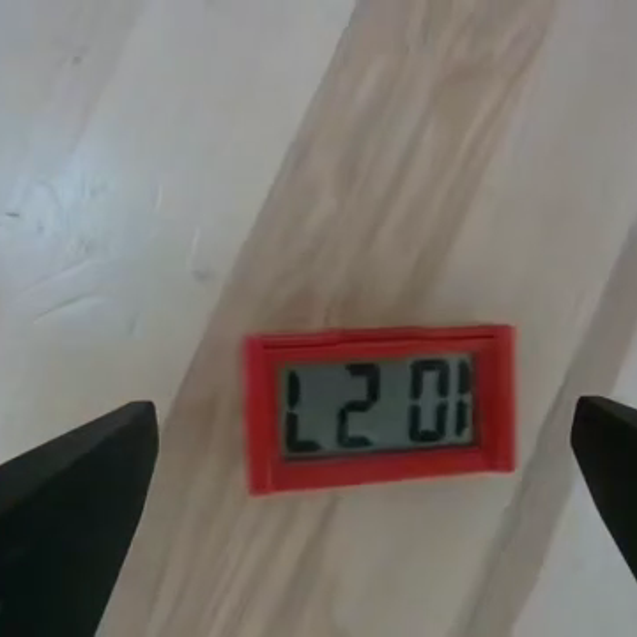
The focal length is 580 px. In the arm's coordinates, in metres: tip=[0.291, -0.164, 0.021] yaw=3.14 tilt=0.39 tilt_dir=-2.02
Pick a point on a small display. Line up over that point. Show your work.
Small display: at (358, 406)
Going straight down, the gripper lands at: (347, 408)
Offset right in the picture: about 0.002 m
Offset up in the picture: about 0.000 m
Picture right, in the arm's axes = (cos(yaw), sin(yaw)) = (cos(3.14), sin(3.14)) = (-1.000, 0.002)
Picture up, in the arm's axes = (-sin(yaw), cos(yaw)) = (-0.002, -1.000)
Move = offset right * picture right + offset up * picture up = 0.002 * (-1.000, 0.002) + 0.000 * (-0.002, -1.000) = (-0.002, 0.000) m
Target = tip + move = (0.291, -0.164) + (-0.002, 0.000) = (0.289, -0.164) m
Length of the move = sqrt((-0.002)^2 + 0.000^2) = 0.002 m
Already lined up (within 0.02 m)? 0.002 < 0.02, so yes
